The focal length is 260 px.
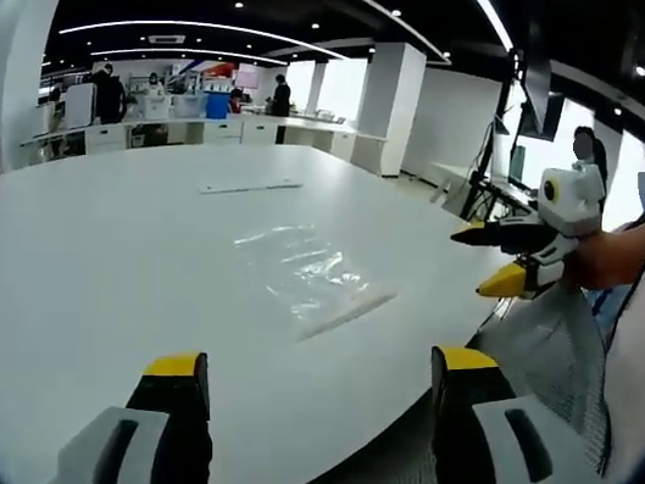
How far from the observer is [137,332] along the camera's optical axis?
0.215 metres

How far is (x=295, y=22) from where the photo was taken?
3.722 m

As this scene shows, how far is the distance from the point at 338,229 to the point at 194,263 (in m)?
0.292

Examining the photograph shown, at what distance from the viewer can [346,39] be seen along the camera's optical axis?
4132mm

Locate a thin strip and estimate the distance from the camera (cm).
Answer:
(248, 185), 64.8 cm

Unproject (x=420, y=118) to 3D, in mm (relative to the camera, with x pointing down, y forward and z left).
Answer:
(-2396, 4413, -1928)

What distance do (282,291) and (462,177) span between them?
86.69 inches

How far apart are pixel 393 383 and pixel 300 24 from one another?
5.788 meters

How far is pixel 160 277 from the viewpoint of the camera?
0.297m

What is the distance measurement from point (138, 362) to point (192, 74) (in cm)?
674.8

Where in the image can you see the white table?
(66, 270)

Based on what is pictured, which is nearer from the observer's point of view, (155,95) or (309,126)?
(155,95)

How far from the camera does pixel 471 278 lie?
1.526ft

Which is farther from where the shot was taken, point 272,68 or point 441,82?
point 272,68

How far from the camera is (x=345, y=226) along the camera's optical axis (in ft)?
1.817

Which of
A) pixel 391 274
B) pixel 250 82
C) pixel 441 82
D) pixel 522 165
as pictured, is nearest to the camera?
pixel 391 274

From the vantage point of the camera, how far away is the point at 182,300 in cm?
27.6

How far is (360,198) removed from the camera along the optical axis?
28.98 inches

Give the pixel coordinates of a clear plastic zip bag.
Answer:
[307,276]

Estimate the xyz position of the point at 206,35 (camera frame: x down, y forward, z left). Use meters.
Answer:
(-5.001, 4.328, 2.809)
